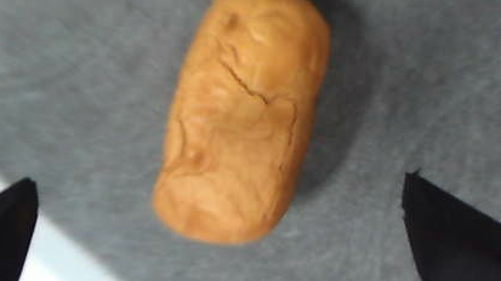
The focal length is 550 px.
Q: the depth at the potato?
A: 17 cm
